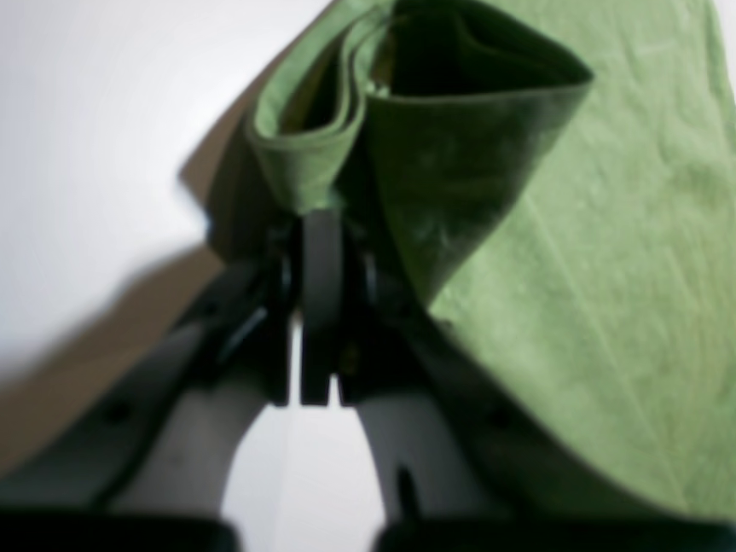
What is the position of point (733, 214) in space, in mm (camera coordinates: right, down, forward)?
(238, -41, 336)

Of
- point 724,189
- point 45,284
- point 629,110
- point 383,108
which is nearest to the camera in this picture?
point 45,284

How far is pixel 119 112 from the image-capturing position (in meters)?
0.10

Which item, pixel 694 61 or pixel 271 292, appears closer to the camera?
pixel 271 292

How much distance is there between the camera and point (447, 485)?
65 millimetres

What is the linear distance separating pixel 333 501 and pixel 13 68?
0.452ft

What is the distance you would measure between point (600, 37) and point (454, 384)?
8.40 inches

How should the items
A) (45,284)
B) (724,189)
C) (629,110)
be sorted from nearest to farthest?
(45,284) < (629,110) < (724,189)

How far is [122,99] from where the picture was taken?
3.95 inches

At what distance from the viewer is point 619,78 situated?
0.756ft

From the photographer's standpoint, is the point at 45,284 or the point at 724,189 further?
the point at 724,189

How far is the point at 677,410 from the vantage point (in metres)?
0.29

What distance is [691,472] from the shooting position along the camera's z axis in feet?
1.03

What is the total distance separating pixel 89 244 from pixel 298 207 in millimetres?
51

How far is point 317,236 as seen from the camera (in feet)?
0.34

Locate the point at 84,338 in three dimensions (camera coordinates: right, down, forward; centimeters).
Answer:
(-6.3, 1.4, 9.6)

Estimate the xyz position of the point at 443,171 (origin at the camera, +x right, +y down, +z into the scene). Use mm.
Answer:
(20, -28, 128)

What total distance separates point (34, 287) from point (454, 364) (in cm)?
8.6

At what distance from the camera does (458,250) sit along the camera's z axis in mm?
140

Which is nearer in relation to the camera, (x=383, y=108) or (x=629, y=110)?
(x=383, y=108)

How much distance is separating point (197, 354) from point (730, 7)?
46.4cm

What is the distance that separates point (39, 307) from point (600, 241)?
8.51 inches

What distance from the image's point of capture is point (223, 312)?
83mm
